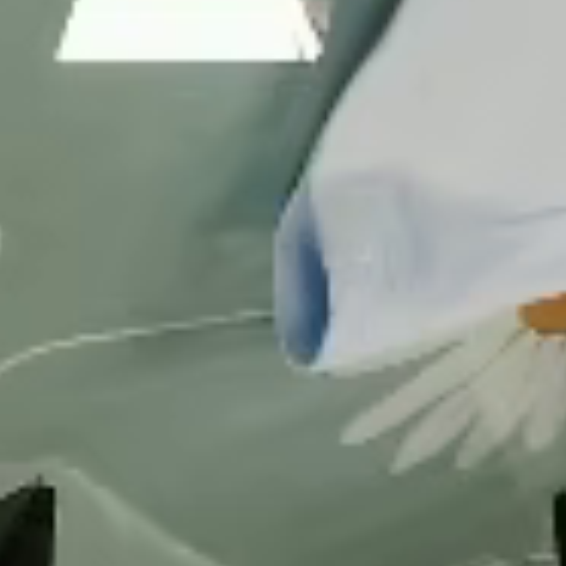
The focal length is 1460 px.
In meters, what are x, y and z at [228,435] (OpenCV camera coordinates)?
(-0.010, 0.028, 0.266)

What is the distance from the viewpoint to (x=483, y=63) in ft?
0.74

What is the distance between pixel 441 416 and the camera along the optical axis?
299mm

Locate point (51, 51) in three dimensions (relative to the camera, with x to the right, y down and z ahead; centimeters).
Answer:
(-2.9, -2.9, 18.5)

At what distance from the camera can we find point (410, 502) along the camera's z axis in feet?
1.05

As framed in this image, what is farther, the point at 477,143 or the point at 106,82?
the point at 477,143

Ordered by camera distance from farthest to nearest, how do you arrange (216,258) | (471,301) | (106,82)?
(471,301), (216,258), (106,82)

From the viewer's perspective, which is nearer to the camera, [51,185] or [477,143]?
[51,185]

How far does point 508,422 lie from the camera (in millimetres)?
315

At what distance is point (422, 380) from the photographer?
284mm

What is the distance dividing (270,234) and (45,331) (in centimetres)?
3.8

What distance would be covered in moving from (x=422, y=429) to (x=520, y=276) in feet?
0.15

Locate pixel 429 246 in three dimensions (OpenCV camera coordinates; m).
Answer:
(0.025, -0.006, 0.252)

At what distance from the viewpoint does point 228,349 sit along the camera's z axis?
247 mm

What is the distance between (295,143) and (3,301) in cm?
4.9

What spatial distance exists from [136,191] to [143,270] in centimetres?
1.7

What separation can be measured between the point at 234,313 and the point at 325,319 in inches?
0.60

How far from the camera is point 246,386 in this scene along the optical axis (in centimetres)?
25.8

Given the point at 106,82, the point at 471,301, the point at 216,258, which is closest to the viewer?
the point at 106,82

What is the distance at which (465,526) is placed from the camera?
34.4 centimetres

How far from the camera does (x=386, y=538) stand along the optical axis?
0.33 metres

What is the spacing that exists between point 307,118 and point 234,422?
0.07m

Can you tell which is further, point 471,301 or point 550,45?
point 471,301
